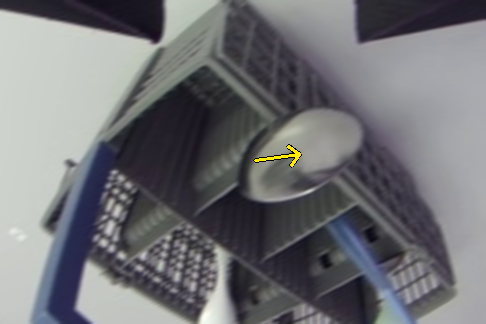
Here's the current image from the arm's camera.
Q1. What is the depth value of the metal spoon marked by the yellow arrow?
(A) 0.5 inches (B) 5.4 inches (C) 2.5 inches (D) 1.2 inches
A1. B

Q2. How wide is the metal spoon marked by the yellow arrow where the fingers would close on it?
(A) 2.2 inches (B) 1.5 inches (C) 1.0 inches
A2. C

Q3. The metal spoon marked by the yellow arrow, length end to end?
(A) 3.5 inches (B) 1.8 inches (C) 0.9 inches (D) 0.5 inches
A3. B

